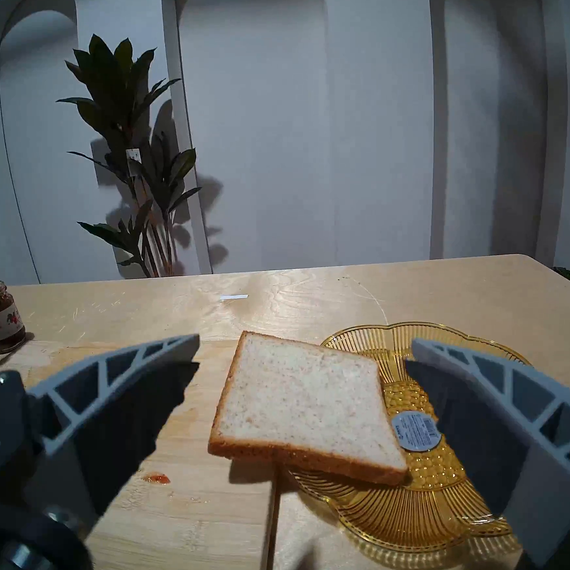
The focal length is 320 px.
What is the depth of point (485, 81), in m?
1.634
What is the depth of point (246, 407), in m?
0.208
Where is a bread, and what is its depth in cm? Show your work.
Location: (303, 405)
Opposite edges: (222, 391), (391, 426)
Size in the image = sqrt((391 - 222)**2 + (426 - 391)**2) = 173 px
Actual size ~ 12.5 cm
Distance from the camera = focal length * actual size / size in the image = 320 * 12.5 / 173 = 23.1 cm
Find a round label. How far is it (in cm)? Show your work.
Location: (417, 432)
Opposite edges: (409, 410), (425, 451)
Size in the image = sqrt((425 - 409)**2 + (451 - 410)**2) = 44 px
Actual size ~ 3.4 cm
Distance from the camera = focal length * actual size / size in the image = 320 * 3.4 / 44 = 24.7 cm
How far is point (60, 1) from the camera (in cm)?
147.4
